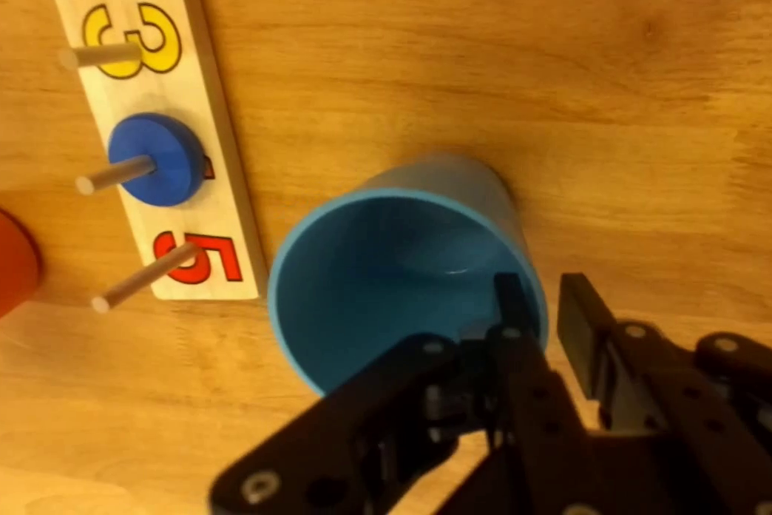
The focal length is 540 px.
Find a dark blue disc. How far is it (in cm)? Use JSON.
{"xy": [159, 160], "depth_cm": 21.6}
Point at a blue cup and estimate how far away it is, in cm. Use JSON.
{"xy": [340, 278], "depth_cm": 19.4}
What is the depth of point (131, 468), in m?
0.325
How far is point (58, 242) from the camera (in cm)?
26.7
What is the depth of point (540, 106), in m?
0.199
